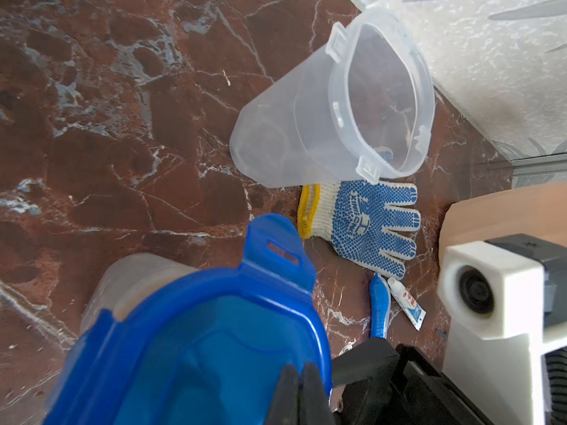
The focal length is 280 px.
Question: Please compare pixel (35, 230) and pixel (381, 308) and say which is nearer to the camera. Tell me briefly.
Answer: Closer: pixel (35, 230)

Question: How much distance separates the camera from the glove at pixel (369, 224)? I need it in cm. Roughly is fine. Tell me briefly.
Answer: It's roughly 34 cm from the lens.

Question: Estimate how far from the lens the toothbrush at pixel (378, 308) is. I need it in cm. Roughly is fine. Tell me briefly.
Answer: Estimated at 34 cm.

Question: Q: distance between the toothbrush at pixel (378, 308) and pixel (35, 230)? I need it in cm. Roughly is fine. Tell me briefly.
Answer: Around 32 cm.

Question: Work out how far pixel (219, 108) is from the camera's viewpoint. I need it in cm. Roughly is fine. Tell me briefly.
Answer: Estimated at 24 cm.

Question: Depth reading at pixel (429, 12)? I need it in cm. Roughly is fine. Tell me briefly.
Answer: Looks like 37 cm.

